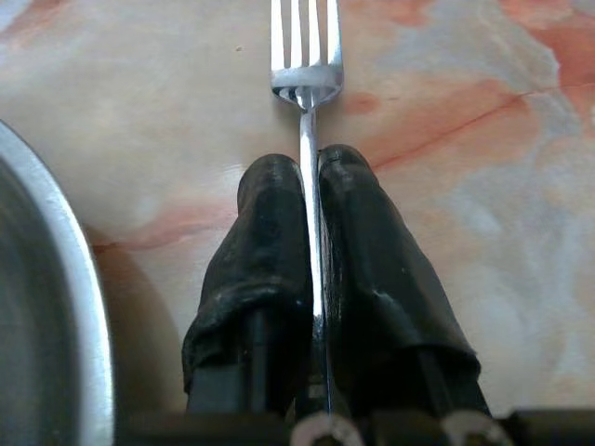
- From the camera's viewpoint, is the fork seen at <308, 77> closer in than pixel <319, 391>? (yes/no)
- no
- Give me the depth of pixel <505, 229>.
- ~10.4 cm
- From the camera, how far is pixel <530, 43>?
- ~14.2 cm
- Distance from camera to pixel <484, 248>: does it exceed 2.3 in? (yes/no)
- yes
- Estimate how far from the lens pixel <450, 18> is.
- ~14.8 cm
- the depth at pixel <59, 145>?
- ~11.4 cm
